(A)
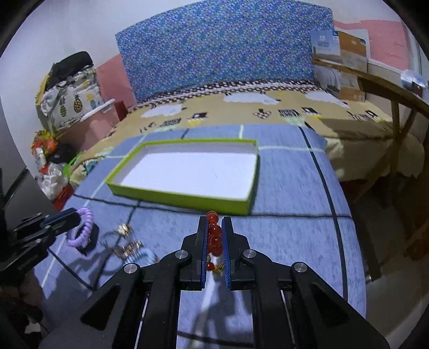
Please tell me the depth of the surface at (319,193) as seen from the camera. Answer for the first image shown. 21.6 centimeters
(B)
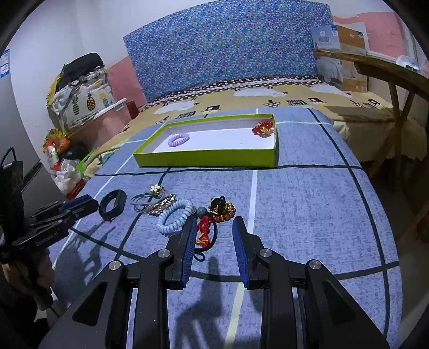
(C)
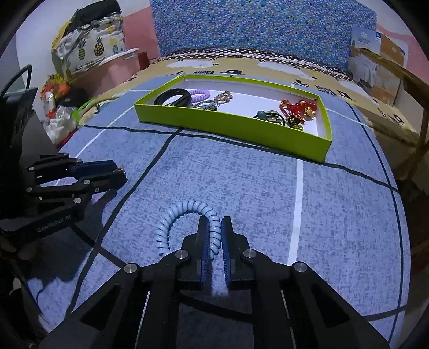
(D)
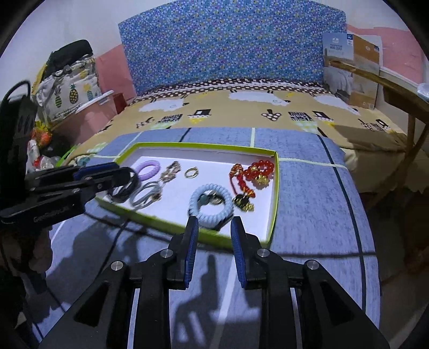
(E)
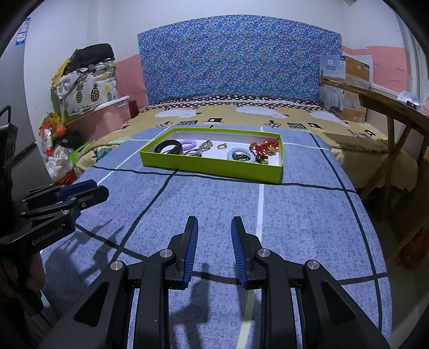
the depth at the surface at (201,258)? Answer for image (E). 16.0 centimeters
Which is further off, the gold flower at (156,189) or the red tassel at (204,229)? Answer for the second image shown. the gold flower
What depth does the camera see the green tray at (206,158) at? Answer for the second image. 26.4 centimeters
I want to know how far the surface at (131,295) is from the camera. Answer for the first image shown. 4.5 centimeters
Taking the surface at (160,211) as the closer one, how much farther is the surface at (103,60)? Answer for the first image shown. 80.4 centimeters
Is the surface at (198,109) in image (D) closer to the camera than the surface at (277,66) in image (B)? yes
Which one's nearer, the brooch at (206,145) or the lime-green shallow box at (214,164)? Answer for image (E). the lime-green shallow box
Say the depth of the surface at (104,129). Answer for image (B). 96.3 centimeters
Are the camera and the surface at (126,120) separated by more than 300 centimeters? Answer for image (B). no
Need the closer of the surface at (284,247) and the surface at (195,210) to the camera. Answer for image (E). the surface at (284,247)
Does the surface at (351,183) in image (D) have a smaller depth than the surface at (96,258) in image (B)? no
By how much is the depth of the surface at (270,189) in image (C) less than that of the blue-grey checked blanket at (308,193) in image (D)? 6.0 centimeters
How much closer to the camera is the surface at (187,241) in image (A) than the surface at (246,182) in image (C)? 6.5 centimeters
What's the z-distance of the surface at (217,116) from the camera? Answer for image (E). 87.3 centimeters
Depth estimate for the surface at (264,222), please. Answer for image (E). 19.5 centimeters
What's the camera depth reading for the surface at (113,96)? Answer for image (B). 103.3 centimeters
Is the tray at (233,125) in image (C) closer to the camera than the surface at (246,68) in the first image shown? yes
